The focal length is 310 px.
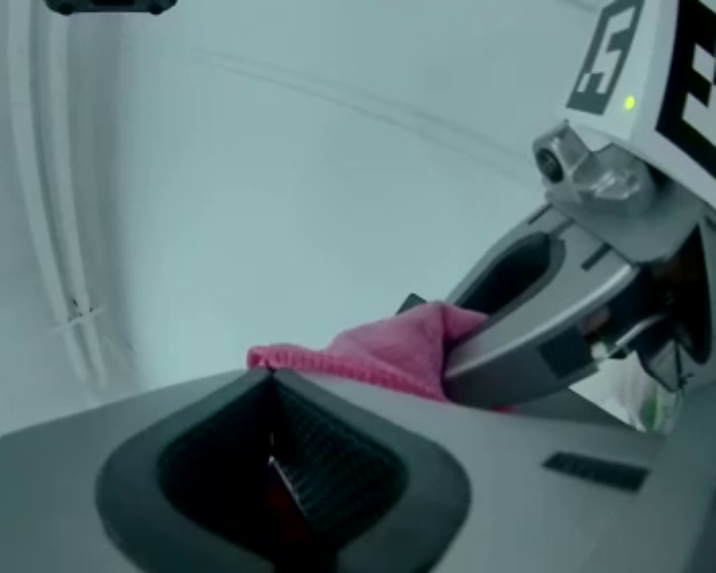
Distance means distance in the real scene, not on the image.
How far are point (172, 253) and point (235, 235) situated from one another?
517 mm

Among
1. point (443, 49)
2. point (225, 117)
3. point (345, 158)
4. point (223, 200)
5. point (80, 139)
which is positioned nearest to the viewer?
point (443, 49)

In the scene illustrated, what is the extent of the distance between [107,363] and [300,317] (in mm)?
2430

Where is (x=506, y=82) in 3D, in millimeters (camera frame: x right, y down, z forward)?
(280, -331, 467)

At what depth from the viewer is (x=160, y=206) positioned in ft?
3.74

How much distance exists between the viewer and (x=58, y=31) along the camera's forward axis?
1.835 feet

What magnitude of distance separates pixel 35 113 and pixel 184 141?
0.82 meters

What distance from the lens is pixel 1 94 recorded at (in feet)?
2.36

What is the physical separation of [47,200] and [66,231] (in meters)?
0.20

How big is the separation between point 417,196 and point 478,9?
373 millimetres

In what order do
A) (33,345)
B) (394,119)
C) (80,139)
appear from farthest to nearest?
(33,345) > (80,139) > (394,119)

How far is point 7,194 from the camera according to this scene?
1.05 meters

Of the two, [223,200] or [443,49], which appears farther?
[223,200]

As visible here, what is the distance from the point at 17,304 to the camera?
1.44m

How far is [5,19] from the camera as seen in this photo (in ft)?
1.66

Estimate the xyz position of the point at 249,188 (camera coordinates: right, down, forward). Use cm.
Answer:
(-31.4, -29.0, 84.3)

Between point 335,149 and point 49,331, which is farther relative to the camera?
point 49,331

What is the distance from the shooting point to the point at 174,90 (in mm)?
802

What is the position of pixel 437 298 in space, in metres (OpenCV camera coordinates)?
(0.179, 0.029, 0.726)

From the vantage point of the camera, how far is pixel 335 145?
0.66 metres

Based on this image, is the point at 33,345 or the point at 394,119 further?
the point at 33,345

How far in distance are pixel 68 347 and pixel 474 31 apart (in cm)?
272.1

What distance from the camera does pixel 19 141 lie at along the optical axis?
2.289 ft
